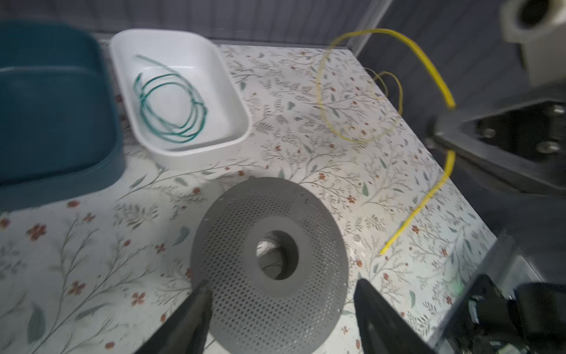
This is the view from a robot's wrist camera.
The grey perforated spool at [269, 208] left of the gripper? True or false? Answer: true
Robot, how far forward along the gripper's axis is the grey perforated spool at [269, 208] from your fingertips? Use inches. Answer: around 6 inches
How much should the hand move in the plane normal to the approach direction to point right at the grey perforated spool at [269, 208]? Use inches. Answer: left by 1 inch, then down by 3 inches
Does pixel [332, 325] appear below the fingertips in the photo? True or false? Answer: true
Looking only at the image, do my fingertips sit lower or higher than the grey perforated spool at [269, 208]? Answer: lower
